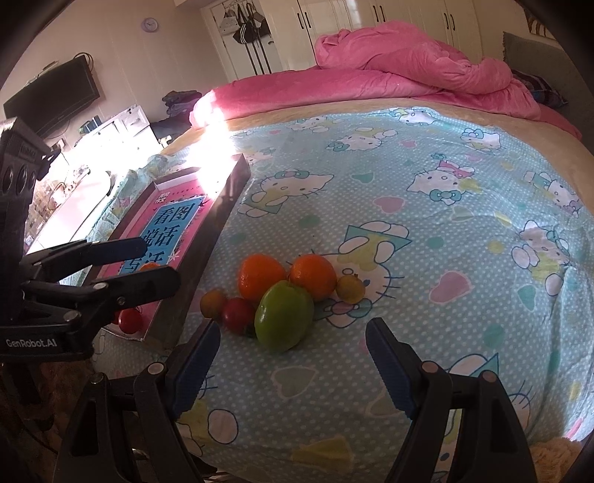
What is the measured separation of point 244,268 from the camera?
0.185 m

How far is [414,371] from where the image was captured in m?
0.069

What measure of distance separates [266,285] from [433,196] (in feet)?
0.682

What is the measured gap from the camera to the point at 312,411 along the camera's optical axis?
0.123 metres

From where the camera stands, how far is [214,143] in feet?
1.690

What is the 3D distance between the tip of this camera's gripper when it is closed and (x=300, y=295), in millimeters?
26

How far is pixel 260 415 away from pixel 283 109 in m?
0.739

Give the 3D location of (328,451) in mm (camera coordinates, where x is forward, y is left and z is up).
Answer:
(102, -21, -118)

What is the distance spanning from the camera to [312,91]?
0.577 m

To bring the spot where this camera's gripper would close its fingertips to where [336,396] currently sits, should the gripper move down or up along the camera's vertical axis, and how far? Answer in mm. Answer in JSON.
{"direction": "down", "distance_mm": 51}

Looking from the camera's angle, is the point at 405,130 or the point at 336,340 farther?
the point at 405,130

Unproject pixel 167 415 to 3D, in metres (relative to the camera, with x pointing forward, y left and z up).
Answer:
(0.049, 0.039, -0.047)

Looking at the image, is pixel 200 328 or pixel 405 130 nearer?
pixel 200 328

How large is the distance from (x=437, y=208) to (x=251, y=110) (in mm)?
711

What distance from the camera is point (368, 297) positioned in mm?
172

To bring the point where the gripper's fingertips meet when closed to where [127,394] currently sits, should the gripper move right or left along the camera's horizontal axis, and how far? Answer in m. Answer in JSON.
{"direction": "left", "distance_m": 0.062}

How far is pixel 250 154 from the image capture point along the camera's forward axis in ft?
1.324

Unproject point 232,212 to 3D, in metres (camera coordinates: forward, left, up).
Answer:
(0.289, 0.082, 0.063)

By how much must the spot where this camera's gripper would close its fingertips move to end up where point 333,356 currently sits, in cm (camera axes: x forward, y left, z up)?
(1.8, -2.6, -3.0)

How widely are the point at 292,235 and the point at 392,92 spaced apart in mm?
637

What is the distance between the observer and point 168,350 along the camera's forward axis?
179 mm

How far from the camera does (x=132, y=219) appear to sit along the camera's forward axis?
1.118 feet

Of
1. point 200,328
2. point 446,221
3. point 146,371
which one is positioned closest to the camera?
point 146,371

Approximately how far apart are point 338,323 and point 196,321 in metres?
0.131

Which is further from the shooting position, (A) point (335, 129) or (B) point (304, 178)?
(A) point (335, 129)

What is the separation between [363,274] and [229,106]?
0.815m

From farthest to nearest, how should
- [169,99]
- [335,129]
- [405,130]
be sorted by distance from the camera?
[169,99] → [335,129] → [405,130]
